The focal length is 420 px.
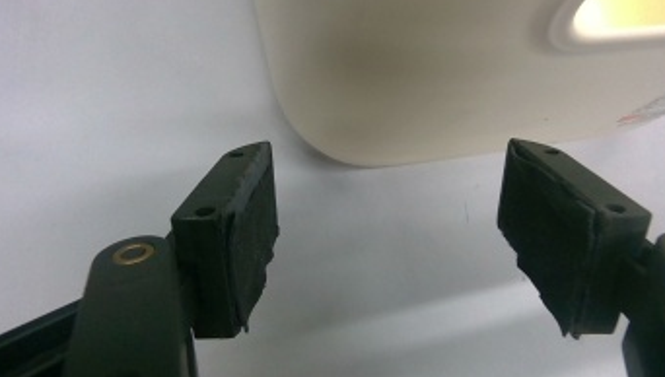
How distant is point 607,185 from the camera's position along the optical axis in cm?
8.1

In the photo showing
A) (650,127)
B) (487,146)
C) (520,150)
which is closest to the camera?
(520,150)

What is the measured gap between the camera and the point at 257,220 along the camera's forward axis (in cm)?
9.3

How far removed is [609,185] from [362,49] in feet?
0.185

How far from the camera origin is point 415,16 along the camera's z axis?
2.86 inches

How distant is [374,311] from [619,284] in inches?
3.21

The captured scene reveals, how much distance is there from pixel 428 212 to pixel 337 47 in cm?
8.6

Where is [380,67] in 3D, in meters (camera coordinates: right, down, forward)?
(0.010, -0.026, 0.089)

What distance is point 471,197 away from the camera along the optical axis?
0.531ft

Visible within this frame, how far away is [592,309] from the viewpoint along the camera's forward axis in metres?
0.076

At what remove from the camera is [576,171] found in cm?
8.7

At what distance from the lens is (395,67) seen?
8.8 cm

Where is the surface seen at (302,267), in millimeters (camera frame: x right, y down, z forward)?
(-10, 27, 143)

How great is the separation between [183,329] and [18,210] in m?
0.105

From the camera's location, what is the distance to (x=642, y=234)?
7.1cm

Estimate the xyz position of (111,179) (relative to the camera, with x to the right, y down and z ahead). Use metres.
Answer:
(-0.072, -0.003, 0.143)

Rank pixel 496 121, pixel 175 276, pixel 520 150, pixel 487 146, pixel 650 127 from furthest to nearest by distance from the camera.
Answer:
pixel 650 127
pixel 487 146
pixel 496 121
pixel 520 150
pixel 175 276

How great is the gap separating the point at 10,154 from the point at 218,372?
96mm

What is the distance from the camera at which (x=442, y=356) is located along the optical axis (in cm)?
14.0

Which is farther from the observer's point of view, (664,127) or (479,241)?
(664,127)

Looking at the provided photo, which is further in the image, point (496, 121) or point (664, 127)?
point (664, 127)

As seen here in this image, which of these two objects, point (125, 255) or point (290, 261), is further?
point (290, 261)

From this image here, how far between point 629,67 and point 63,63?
17.7 centimetres
